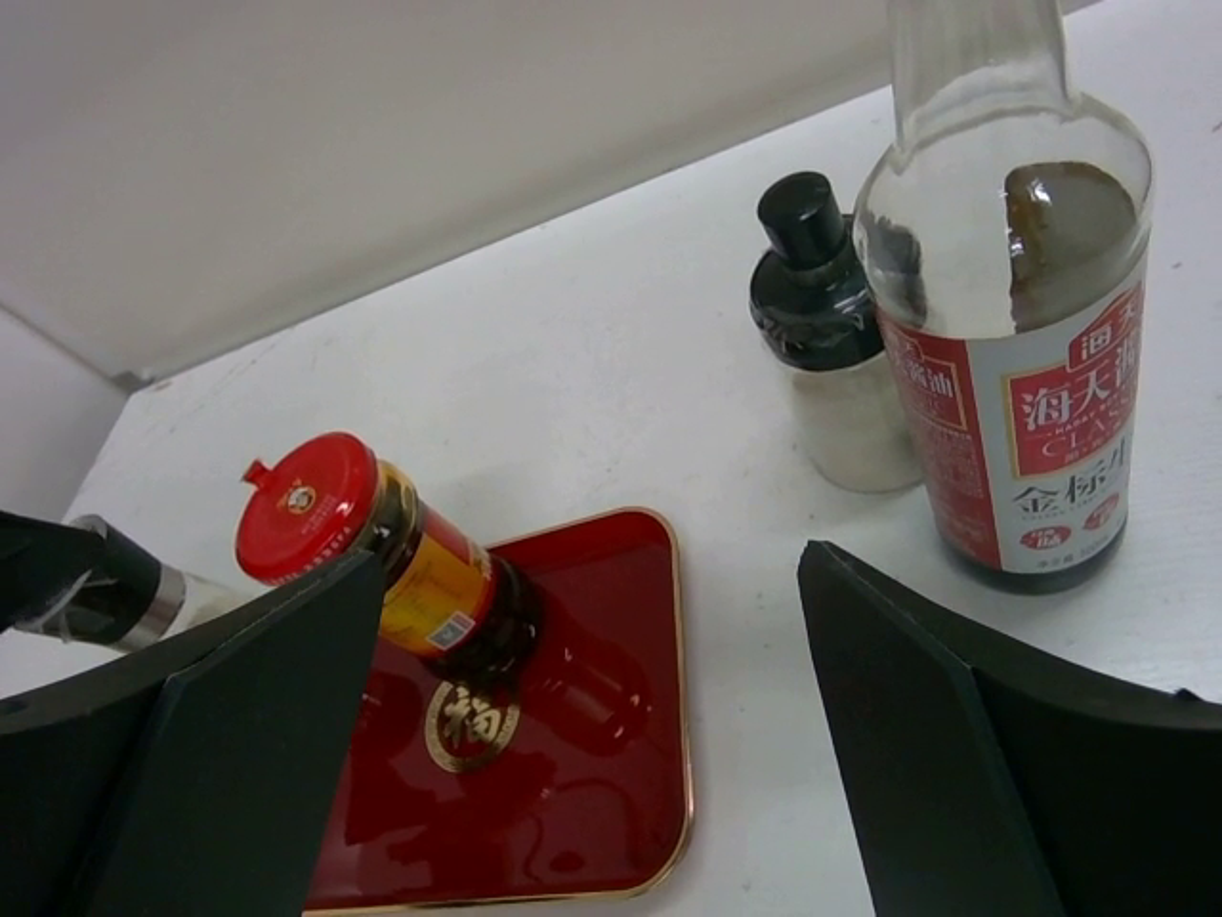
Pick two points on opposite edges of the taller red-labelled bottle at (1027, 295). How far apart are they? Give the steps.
True size: about 6.3 cm
Endpoints: (871, 283), (1143, 304)
Size in the image = sqrt((1143 - 871)^2 + (304 - 283)^2) = 273 px
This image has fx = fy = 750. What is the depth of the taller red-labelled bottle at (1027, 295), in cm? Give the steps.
Distance = focal length * true size / size in the image = 750 * 6.3 / 273 = 17.3 cm
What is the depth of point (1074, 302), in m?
0.17
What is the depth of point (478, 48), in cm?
51.3
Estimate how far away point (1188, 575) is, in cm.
26.2
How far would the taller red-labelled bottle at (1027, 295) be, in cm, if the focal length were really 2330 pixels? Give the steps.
Distance = focal length * true size / size in the image = 2330 * 6.3 / 273 = 53.8 cm
